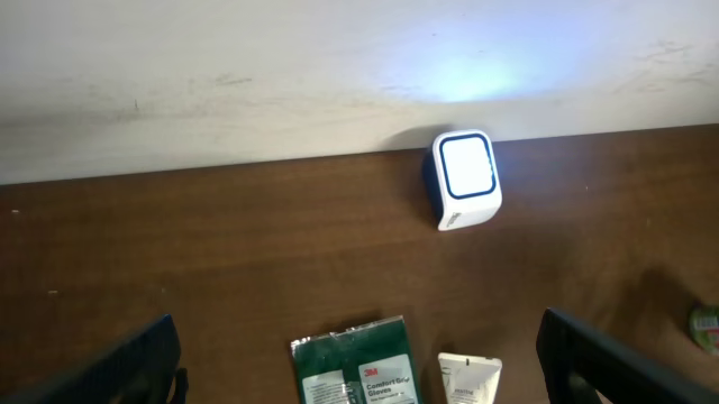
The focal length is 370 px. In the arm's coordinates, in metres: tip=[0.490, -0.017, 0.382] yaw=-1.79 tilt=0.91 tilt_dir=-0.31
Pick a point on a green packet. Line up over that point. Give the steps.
Green packet: at (355, 363)
Where the gripper would land: (321, 367)
Gap right in the picture ≈ 0.041 m
Gap up in the picture ≈ 0.006 m
Picture right, in the arm's axes = (cos(yaw), sin(yaw)) = (cos(-1.79), sin(-1.79)) = (-0.217, -0.976)
Picture up, in the arm's axes = (-sin(yaw), cos(yaw)) = (0.976, -0.217)
Move = gap right × picture right + gap up × picture up = 0.041 × (-0.217, -0.976) + 0.006 × (0.976, -0.217) = (-0.003, -0.041) m
New position = tip + move = (0.490, -0.017) + (-0.003, -0.041) = (0.487, -0.058) m
Length of the move = √((-0.003)² + (-0.041)²) = 0.041 m
Lined up before the move (within 0.02 m)? 0.041 ≥ 0.02, so no
